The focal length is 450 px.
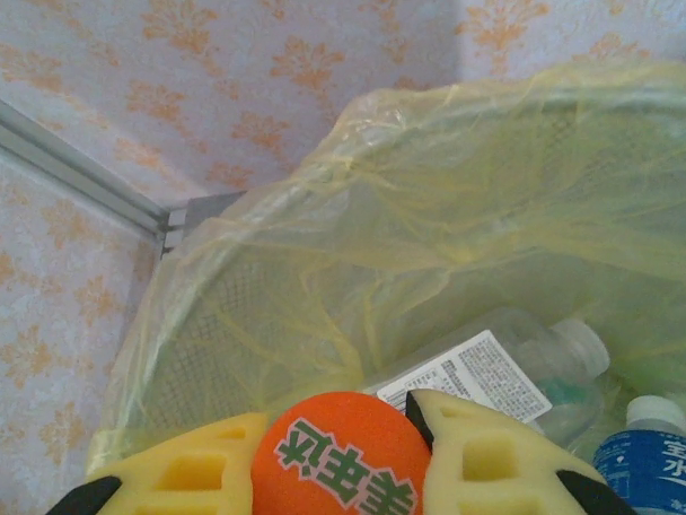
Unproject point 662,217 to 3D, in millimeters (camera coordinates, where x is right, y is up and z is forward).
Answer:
(109, 14, 152)

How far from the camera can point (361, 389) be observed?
0.930 ft

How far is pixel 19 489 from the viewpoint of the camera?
40.2 centimetres

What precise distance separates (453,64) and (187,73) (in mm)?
209

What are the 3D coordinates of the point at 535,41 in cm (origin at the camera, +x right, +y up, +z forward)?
(13.6, 15.2, 31.4)

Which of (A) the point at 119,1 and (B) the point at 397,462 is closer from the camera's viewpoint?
(B) the point at 397,462

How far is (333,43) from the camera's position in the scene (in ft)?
1.052

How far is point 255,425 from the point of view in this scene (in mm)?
80

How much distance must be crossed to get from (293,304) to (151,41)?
0.255 meters

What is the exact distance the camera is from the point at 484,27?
30.4 centimetres

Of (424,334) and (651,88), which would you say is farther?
(424,334)

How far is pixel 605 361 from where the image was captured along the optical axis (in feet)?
0.920

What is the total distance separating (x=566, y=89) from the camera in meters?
0.131

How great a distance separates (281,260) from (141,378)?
62mm

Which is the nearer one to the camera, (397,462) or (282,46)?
(397,462)

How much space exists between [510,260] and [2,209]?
44.4 centimetres

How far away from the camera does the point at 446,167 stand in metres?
0.153
